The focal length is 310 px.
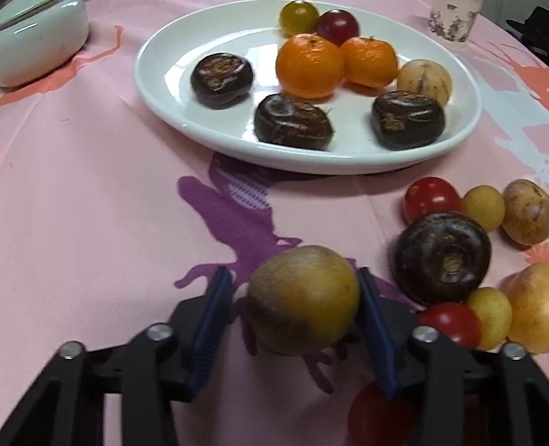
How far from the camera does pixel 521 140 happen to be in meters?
0.193

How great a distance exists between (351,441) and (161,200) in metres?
0.137

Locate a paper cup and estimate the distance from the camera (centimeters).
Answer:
(455, 8), 24.7 centimeters

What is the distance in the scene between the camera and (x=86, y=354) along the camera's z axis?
70 millimetres

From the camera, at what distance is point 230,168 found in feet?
0.540

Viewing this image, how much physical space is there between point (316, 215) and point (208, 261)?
0.055m

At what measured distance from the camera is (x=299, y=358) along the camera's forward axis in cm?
11.2

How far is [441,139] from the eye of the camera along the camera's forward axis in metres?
0.160

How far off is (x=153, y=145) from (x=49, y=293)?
101mm

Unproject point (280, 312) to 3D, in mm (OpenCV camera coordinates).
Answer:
(2, 29, 97)

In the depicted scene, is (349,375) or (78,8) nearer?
(349,375)

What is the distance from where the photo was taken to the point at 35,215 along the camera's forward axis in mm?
139

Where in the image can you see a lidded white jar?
[35, 34]

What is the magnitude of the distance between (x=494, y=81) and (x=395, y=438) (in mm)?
336

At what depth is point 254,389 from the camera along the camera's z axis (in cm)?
10.5

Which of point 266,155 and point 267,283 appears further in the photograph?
point 266,155

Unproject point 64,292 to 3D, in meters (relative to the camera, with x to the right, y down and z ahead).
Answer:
(-0.098, 0.034, 0.119)

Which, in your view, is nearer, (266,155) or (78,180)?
(266,155)

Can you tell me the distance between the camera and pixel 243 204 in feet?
0.492
